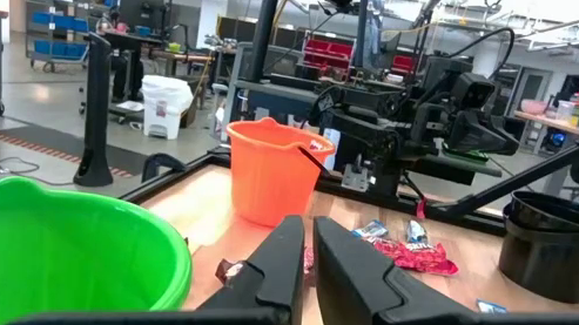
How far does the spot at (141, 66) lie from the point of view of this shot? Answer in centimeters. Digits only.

469.8

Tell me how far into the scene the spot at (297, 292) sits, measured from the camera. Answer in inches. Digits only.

2.6

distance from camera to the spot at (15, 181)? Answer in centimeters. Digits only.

23.5

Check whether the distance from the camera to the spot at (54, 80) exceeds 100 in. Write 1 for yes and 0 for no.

1

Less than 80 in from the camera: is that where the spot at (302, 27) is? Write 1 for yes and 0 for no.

0

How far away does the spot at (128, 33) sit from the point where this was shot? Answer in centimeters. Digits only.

443.3

